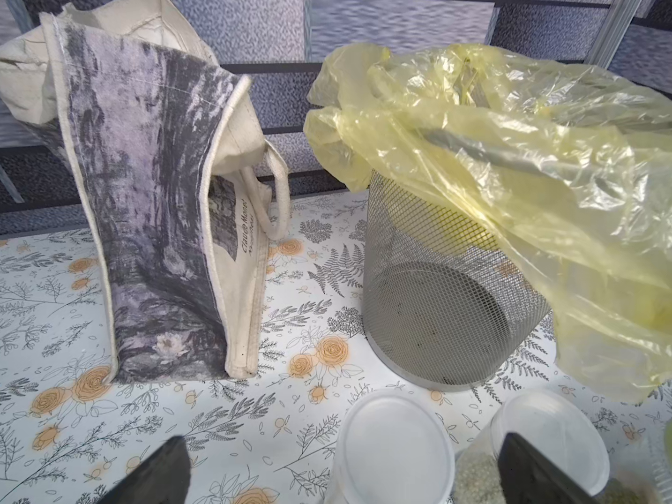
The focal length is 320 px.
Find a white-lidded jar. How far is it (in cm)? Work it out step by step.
Position in the image: (393, 462)
Endpoints: (333, 465), (450, 489)
Size in pixels = √((450 - 333)² + (489 - 465)²) = 119 px
Actual size ≈ 5.2 cm
Depth = focal length · actual size / size in pixels = 320 · 5.2 / 119 = 14.0 cm
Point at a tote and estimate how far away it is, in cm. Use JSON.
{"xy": [112, 79], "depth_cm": 24.1}
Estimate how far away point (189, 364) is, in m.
0.344
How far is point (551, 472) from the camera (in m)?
0.076
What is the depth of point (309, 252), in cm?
51.1
